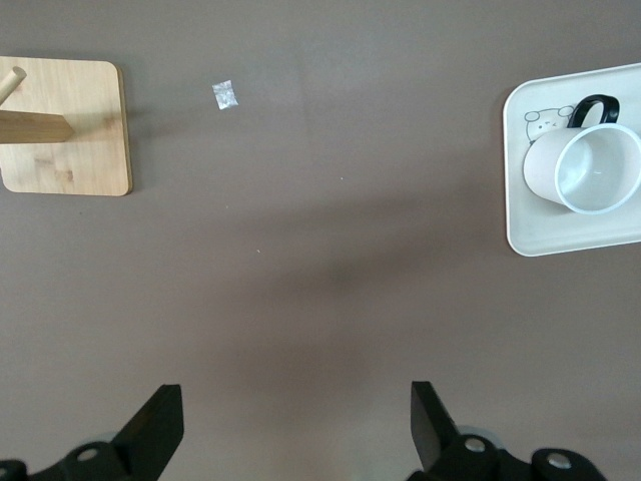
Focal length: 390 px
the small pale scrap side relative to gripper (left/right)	left
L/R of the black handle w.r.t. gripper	right
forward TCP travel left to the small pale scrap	32.7 cm
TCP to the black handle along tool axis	25.7 cm
